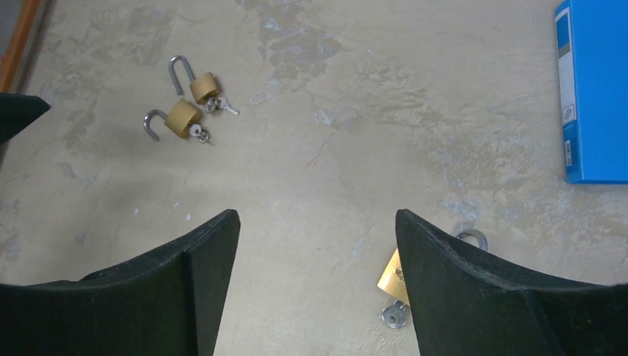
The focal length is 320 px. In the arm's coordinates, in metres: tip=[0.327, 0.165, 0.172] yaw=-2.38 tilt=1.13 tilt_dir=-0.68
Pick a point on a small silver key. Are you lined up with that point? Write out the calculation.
Small silver key: pixel (223, 104)
Spot straight below the gripper: (364, 234)
Offset right in the image: about -0.153 m
Offset up in the image: about 0.148 m
Image right, in the arm's axes = (cos(yaw), sin(yaw)) = (cos(-2.38), sin(-2.38)) = (-0.724, -0.690)
Image up, in the arm's axes = (-sin(yaw), cos(yaw)) = (0.690, -0.724)
Move = offset right * image right + offset up * image up = -0.153 * (-0.724, -0.690) + 0.148 * (0.690, -0.724) = (0.213, -0.002) m
Target = tip + move = (0.327, 0.165) + (0.213, -0.002) = (0.540, 0.163) m
Length of the move = sqrt(0.213^2 + (-0.002)^2) = 0.213 m
Lined up (within 0.02 m)? 0.213 >= 0.02, so no
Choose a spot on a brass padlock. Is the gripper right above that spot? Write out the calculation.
Brass padlock: pixel (184, 115)
Spot straight below the gripper: (364, 234)
Offset right in the image: about -0.195 m
Offset up in the image: about 0.135 m
Image right, in the arm's axes = (cos(yaw), sin(yaw)) = (cos(-2.38), sin(-2.38)) = (-0.724, -0.690)
Image up, in the arm's axes = (-sin(yaw), cos(yaw)) = (0.690, -0.724)
Move = offset right * image right + offset up * image up = -0.195 * (-0.724, -0.690) + 0.135 * (0.690, -0.724) = (0.234, 0.037) m
Target = tip + move = (0.327, 0.165) + (0.234, 0.037) = (0.561, 0.202) m
Length of the move = sqrt(0.234^2 + 0.037^2) = 0.237 m
Lined up (within 0.02 m)? 0.237 >= 0.02, so no
